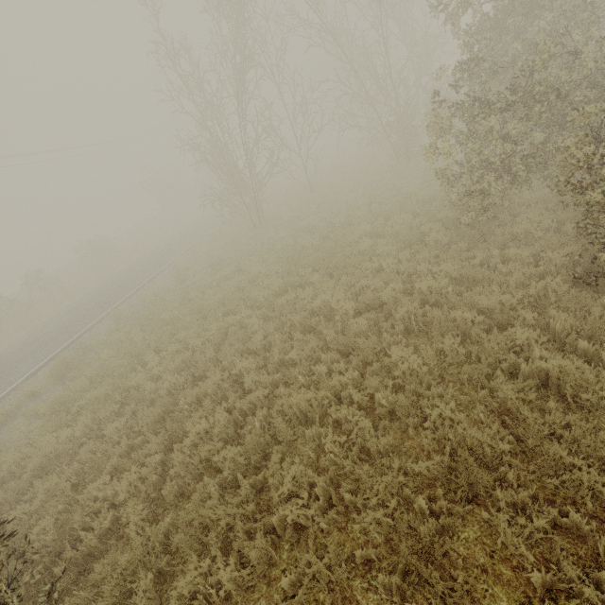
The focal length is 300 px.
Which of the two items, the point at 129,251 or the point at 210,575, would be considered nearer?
the point at 210,575

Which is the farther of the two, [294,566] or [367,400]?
[367,400]

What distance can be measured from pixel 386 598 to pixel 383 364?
349 centimetres

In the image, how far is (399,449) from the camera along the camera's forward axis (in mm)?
4543

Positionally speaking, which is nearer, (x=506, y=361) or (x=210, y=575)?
(x=210, y=575)

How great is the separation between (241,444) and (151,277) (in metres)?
15.7

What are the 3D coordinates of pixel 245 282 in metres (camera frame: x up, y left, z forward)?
(0.79, 2.23, 11.81)

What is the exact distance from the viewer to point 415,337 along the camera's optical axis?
6.38m

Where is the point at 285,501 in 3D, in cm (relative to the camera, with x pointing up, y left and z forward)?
(-288, 25, 438)

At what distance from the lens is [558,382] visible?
14.0 ft

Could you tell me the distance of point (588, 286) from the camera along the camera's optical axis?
582 cm

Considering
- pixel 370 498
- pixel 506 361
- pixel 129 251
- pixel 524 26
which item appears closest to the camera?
pixel 370 498

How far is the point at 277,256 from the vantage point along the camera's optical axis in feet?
44.0

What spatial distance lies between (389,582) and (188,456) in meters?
3.79

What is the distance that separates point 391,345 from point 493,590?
379 cm

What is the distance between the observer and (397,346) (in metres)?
5.80

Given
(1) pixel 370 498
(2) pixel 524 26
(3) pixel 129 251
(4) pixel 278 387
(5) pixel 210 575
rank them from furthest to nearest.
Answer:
(3) pixel 129 251 > (2) pixel 524 26 > (4) pixel 278 387 > (5) pixel 210 575 > (1) pixel 370 498

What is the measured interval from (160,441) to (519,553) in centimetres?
596

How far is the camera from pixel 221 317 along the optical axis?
10.2 meters

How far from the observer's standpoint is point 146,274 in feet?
63.7

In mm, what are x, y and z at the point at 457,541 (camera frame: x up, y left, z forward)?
(-2712, -1756, 3438)

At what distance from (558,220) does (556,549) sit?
25.5ft

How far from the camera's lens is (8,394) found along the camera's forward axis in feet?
37.2
